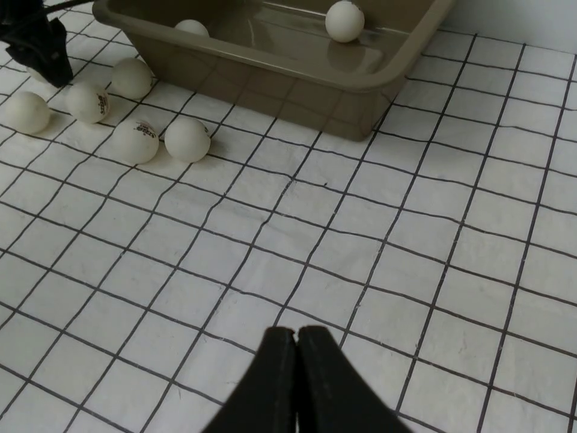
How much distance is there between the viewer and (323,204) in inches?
18.19

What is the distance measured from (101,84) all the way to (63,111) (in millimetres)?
53

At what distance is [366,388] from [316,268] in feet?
1.095

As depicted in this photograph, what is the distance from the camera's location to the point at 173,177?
0.499m

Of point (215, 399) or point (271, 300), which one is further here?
point (271, 300)

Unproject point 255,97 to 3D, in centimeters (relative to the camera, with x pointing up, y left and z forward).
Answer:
(11.3, 3.2, 51.8)

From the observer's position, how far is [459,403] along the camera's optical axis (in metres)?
0.345

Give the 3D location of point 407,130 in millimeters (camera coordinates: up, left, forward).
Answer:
(80, -110, 509)

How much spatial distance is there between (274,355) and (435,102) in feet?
1.548

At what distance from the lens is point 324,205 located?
46.1 cm

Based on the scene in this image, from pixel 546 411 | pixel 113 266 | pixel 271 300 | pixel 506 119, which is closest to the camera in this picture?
pixel 546 411

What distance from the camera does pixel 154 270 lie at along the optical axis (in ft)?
1.429

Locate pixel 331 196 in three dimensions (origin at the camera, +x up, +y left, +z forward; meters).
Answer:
(0.017, -0.037, 0.466)

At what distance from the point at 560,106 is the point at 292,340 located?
48.6 centimetres

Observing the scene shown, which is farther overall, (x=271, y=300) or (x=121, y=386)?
(x=271, y=300)

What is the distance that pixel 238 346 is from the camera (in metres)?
0.387

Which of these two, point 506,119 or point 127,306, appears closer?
point 127,306

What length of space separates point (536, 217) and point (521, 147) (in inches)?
3.07

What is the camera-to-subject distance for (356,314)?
0.393 meters

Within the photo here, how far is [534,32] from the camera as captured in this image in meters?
0.555

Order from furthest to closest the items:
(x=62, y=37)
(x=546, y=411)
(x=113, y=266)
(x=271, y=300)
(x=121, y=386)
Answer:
(x=62, y=37) > (x=113, y=266) > (x=271, y=300) > (x=121, y=386) > (x=546, y=411)

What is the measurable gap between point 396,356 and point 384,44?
13.91 inches

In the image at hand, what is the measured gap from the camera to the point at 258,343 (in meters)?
0.387
